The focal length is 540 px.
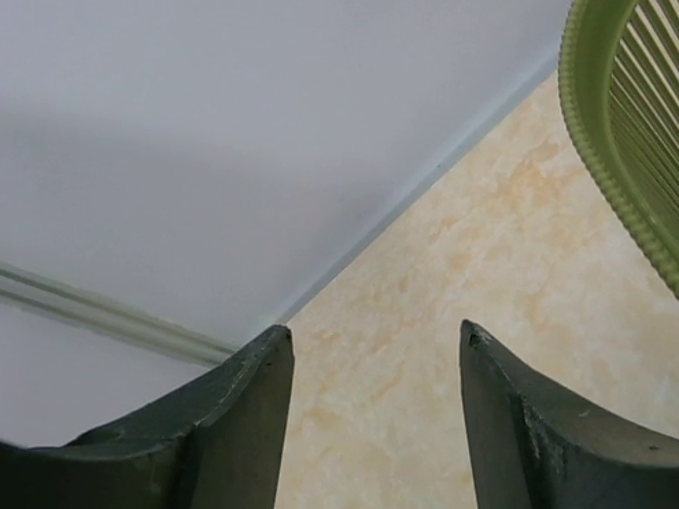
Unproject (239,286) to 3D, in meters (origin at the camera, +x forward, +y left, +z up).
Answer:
(0.721, 0.132, -0.042)

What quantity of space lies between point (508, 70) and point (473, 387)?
0.55 metres

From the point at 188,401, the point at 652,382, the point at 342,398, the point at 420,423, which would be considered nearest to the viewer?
the point at 188,401

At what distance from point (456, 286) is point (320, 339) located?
20.3 cm

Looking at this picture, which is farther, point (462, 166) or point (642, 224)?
point (462, 166)

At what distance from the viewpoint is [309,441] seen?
23.71 inches

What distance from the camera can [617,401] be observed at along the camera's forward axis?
37.9cm

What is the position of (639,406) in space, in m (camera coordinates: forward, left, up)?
(0.366, -0.215, -0.109)

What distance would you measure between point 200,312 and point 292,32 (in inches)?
15.35

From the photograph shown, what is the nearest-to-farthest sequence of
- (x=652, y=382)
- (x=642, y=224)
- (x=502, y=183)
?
(x=642, y=224) < (x=652, y=382) < (x=502, y=183)

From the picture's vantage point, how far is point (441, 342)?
1.717ft

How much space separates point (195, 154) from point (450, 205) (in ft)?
0.93

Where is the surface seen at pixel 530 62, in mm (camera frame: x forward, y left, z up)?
(589, -213, 214)

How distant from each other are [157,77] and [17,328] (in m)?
0.32

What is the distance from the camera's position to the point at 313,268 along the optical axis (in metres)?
0.73

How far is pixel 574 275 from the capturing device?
448mm

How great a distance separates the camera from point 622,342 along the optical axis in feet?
1.29

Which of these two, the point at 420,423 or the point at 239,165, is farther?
the point at 239,165

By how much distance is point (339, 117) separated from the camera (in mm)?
591

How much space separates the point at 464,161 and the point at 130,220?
38.5cm

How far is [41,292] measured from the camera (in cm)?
63.6

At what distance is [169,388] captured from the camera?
0.69 meters

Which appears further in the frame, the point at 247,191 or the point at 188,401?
the point at 247,191
